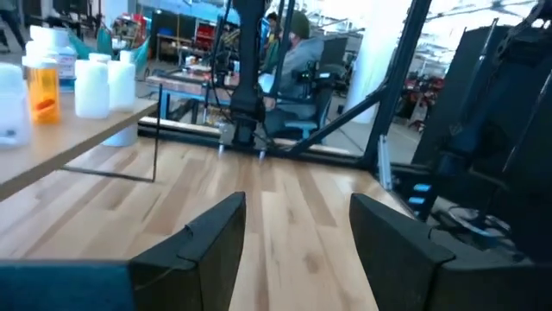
<question>How big is the gap between the gripper tips and the yellow bottle at x=43, y=81?
1. 53 centimeters 2. 30 centimeters</question>
<answer>2. 30 centimeters</answer>
